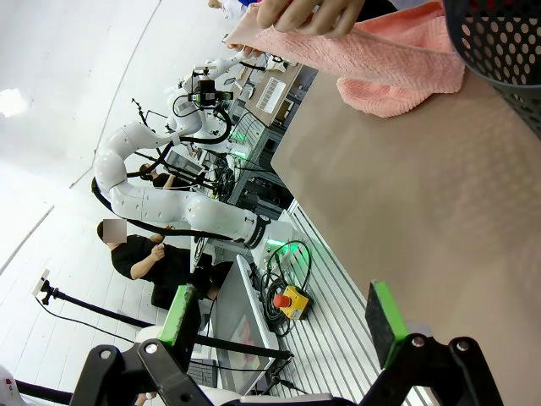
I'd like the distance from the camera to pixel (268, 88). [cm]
~227.5 cm

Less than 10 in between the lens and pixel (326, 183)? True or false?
False

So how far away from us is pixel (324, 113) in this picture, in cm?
~91.3 cm

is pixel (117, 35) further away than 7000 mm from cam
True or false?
False

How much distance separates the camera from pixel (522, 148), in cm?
~31.6 cm

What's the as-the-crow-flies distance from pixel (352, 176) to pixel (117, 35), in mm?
~3935 mm

